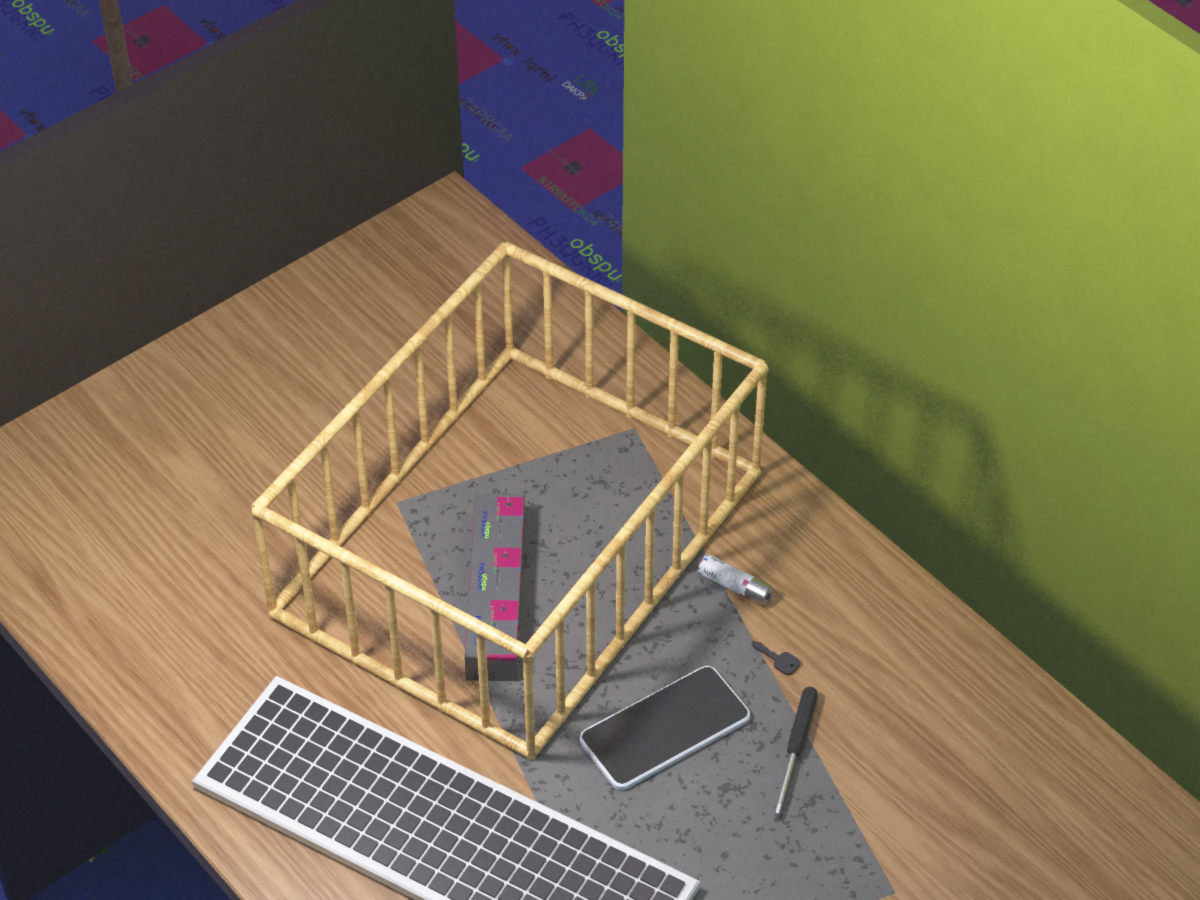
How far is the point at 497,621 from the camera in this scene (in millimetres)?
2338

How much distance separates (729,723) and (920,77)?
658 millimetres

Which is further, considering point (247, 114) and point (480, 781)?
point (247, 114)

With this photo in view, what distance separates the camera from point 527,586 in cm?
241.1

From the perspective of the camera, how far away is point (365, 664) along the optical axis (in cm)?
233.8

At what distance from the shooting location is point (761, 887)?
7.214 feet

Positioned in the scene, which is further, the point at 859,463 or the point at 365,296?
the point at 859,463

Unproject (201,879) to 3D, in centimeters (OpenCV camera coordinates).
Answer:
(-47.7, 51.4, 308.7)

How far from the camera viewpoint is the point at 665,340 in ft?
10.352

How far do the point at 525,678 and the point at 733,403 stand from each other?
0.337 metres

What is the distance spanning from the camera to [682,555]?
2.418 meters

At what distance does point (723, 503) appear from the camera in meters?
2.460

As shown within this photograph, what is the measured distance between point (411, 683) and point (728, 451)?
0.403 meters

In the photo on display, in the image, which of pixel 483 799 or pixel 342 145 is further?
pixel 342 145

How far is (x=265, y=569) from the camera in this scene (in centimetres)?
232.9

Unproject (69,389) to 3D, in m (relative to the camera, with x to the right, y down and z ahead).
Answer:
(-0.529, -0.060, 2.573)

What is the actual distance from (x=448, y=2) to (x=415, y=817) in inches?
33.85
